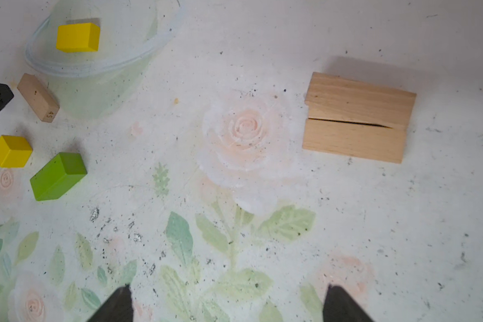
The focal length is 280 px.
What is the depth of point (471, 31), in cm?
21.1
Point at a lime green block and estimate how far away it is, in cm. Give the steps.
Location: (63, 171)
Endpoints: (46, 164), (68, 189)
Size in pixels = sqrt((68 - 46)^2 + (189 - 164)^2) = 33 px
Actual size ≈ 3.9 cm
Distance from the camera = focal length * actual size / size in pixels = 280 * 3.9 / 33 = 33.1 cm
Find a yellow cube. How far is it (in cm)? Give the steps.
Location: (13, 150)
Endpoints: (11, 167), (13, 136)
Size in pixels = sqrt((13 - 11)^2 + (167 - 136)^2) = 31 px
Actual size ≈ 4.1 cm
Distance from the camera = focal length * actual size / size in pixels = 280 * 4.1 / 31 = 37.0 cm
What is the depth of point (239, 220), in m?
0.27
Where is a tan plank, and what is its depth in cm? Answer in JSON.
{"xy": [339, 98], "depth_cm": 21.6}
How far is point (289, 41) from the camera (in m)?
0.26
